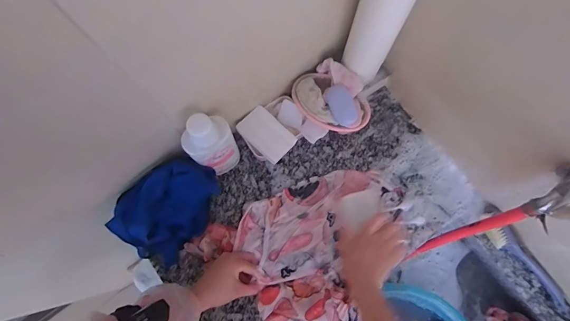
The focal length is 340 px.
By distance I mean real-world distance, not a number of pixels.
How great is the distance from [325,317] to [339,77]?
0.441 m

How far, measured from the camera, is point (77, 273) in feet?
3.380

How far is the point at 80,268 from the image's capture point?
1032 millimetres

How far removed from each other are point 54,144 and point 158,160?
0.664ft

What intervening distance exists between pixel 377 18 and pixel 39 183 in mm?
514

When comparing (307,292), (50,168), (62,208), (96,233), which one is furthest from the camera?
(96,233)

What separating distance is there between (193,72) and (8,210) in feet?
0.947

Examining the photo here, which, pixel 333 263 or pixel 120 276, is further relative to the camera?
pixel 120 276

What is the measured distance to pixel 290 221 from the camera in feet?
2.204

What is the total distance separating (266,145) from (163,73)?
267mm

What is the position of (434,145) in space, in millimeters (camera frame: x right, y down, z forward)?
(309, -30, 712)

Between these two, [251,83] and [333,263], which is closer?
[251,83]

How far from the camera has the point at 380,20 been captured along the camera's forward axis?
512mm

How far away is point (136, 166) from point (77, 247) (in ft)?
2.031

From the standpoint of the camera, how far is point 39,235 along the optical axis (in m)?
0.528

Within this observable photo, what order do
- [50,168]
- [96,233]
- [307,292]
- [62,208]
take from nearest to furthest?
[50,168] → [62,208] → [307,292] → [96,233]

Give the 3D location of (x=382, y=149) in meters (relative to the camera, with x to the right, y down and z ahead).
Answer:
(0.202, -0.022, 0.711)

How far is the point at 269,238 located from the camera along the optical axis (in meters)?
0.655

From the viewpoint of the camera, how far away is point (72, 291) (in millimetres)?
1028

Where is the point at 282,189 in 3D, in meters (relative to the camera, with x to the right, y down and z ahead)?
(-0.006, 0.058, 0.689)

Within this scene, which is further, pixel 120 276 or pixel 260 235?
pixel 120 276

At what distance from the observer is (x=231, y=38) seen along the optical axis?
0.477 m

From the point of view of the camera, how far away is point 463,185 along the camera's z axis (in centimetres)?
68.5
